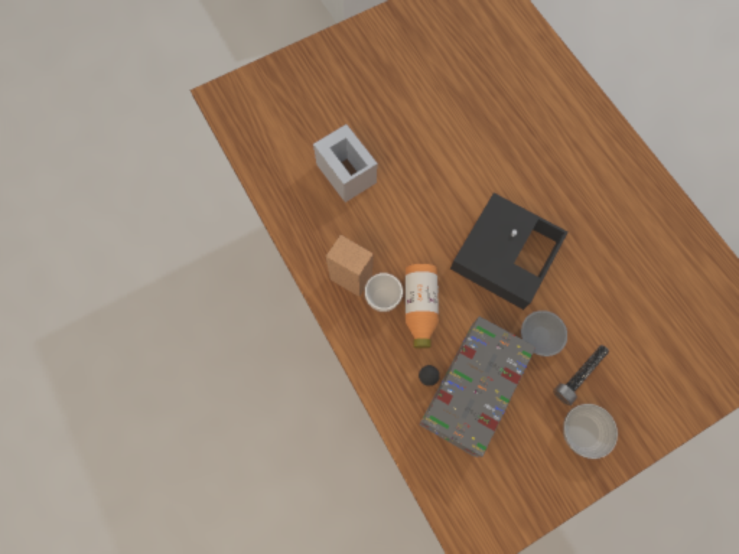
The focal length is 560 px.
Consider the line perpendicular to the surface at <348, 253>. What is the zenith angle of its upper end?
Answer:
~0 deg
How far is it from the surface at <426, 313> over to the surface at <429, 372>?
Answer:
~0.102 metres
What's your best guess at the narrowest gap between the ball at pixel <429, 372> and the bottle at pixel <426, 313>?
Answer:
~0.030 metres
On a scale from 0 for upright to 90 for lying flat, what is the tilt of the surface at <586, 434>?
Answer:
~90 deg
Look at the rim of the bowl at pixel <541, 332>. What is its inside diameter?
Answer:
~0.075 metres
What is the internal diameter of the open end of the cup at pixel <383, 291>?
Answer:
~0.061 metres
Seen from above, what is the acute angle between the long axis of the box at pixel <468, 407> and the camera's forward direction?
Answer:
~28 deg
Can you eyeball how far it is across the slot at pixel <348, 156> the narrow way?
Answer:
~0.037 metres
